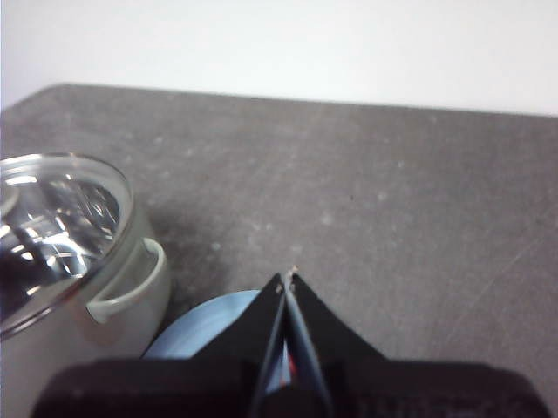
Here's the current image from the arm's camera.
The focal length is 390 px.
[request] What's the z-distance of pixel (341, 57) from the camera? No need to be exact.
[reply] About 70cm.
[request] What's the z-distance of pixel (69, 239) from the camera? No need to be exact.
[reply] About 43cm.
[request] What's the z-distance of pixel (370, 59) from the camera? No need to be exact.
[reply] About 69cm.
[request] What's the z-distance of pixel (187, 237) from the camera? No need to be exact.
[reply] About 50cm.
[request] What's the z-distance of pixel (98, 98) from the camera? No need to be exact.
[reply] About 86cm.
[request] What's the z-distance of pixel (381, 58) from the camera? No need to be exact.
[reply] About 69cm.
